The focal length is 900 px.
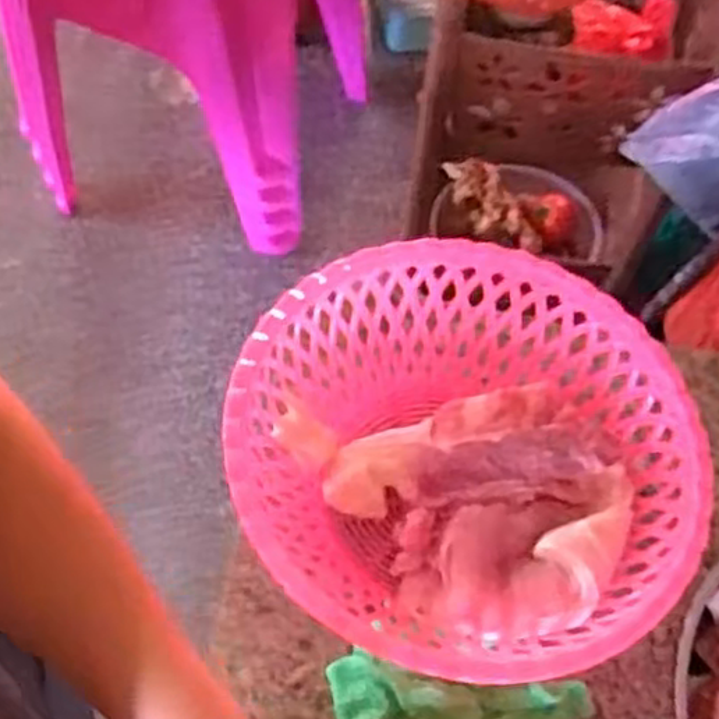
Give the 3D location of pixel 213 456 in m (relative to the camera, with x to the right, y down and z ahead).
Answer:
(-0.241, 0.160, 1.456)

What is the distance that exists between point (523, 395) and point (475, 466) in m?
0.080

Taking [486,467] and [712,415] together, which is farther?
[712,415]

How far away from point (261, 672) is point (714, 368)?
432mm

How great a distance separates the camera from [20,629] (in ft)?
1.356

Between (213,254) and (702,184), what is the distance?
37.05 inches

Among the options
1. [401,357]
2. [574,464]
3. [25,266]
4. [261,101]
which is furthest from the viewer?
[25,266]

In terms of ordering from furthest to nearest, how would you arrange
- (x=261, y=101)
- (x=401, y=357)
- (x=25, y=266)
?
(x=25, y=266), (x=261, y=101), (x=401, y=357)

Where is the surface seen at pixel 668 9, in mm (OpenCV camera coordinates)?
(297, -340, 980)

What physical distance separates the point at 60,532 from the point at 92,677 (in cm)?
7.8

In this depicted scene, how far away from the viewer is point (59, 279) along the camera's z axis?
1.580 meters

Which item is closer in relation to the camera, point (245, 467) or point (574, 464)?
point (245, 467)

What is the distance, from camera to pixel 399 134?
5.724ft

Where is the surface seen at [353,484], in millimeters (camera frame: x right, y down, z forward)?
(-6, 88, 631)

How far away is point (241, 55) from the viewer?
1.389 m

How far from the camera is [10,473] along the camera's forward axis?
39.4 cm

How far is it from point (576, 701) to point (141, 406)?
40.71 inches

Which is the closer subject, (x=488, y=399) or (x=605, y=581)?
(x=605, y=581)

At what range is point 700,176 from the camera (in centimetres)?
87.7

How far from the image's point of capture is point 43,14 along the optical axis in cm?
134.5

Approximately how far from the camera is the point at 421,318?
2.304 feet

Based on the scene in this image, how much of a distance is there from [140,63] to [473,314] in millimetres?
1348

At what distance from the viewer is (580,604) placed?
58.1cm
